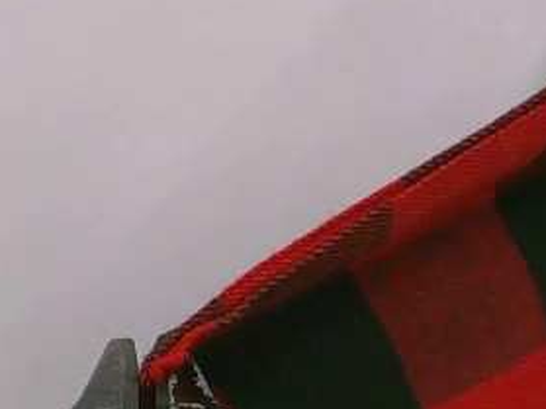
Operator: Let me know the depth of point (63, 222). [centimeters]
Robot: 69.3 cm
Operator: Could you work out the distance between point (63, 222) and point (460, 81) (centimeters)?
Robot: 40.4 cm
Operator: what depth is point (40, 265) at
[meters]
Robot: 0.699 m
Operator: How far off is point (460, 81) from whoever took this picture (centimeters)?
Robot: 78.1 cm
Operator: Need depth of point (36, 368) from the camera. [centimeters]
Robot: 73.1 cm
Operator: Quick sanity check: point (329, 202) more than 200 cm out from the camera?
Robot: no
